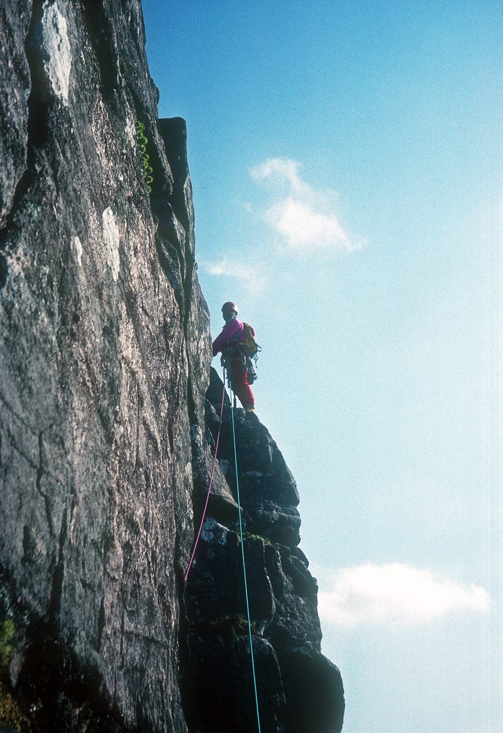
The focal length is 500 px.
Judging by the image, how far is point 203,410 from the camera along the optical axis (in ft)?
30.1

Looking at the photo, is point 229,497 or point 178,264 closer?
point 178,264

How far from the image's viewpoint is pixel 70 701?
296cm

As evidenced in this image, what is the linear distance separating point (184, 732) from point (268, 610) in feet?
9.74

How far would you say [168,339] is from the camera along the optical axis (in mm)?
6258

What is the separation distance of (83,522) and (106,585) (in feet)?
2.26

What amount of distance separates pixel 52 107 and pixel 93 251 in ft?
3.20

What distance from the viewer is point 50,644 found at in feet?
8.84

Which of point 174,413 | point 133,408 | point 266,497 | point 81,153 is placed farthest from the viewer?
point 266,497

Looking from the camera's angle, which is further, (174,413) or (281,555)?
(281,555)

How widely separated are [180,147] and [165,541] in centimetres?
605

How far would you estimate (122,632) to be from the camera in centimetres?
382

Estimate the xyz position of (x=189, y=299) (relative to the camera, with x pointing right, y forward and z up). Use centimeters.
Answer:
(-100, 810, 108)

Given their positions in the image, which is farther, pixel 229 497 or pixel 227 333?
pixel 227 333

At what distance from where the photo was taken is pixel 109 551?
146 inches

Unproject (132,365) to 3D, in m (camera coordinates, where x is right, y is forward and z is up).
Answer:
(-1.08, 4.54, 0.00)

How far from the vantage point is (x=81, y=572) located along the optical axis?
10.2 feet

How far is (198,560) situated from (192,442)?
6.07ft

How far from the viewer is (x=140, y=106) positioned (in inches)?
237

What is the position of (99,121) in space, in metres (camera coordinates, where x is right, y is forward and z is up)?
(-1.26, 4.16, 2.03)

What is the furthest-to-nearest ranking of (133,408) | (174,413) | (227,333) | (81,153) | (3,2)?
(227,333) > (174,413) > (133,408) > (81,153) > (3,2)

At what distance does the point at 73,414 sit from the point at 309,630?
687 cm

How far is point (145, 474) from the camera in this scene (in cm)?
482
